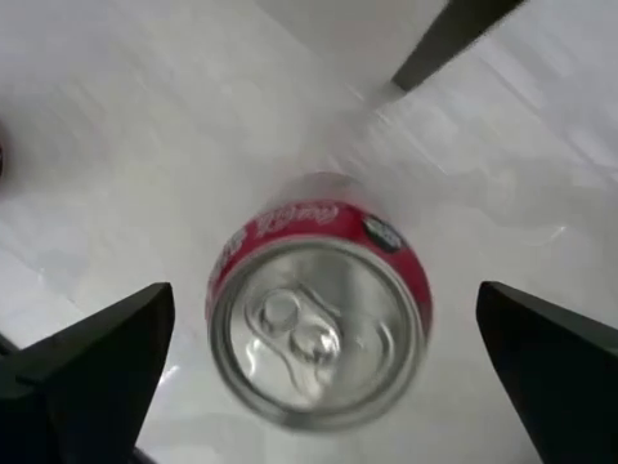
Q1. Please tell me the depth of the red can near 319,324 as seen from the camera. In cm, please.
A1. 10.8 centimetres

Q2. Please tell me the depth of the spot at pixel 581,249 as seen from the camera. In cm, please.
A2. 21.6 centimetres

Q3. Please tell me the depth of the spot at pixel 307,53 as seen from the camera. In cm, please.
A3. 20.5 centimetres

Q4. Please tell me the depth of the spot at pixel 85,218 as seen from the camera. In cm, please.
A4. 23.4 centimetres

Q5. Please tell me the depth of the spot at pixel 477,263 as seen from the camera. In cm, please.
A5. 22.2 centimetres

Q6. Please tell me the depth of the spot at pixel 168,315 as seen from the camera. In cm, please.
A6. 9.7 centimetres

